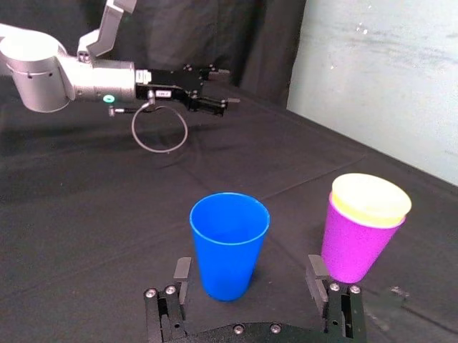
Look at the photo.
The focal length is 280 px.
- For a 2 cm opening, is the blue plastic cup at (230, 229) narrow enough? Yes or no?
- no
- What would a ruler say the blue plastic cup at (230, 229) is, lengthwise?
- 9.0 cm
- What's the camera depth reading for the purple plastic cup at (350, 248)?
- 24.5 cm
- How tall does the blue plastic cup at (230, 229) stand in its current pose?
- 8.3 cm
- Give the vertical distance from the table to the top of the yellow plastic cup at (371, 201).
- 9.5 cm
